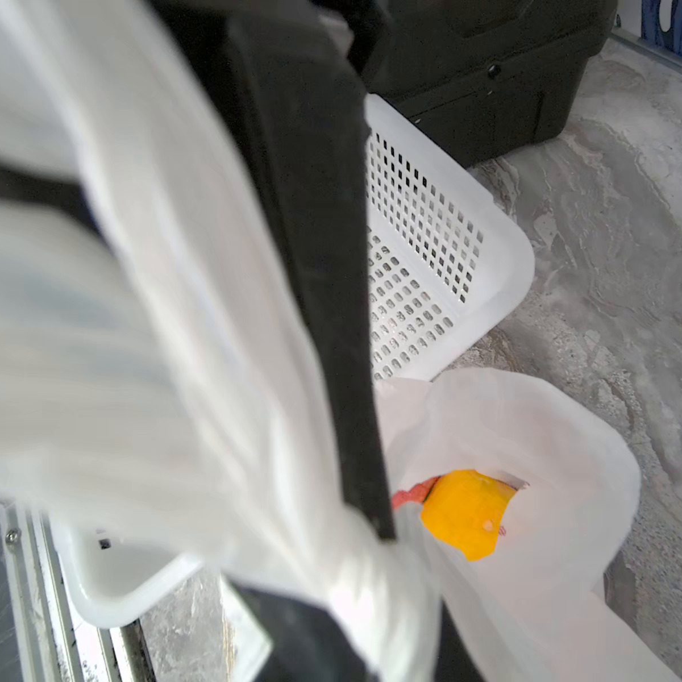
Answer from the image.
What's the distance to the basket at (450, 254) from the camera position (mm)? No need to be exact.
Answer:
311 millimeters
So is the basket left of the fingers, or right of them?
Answer:
right
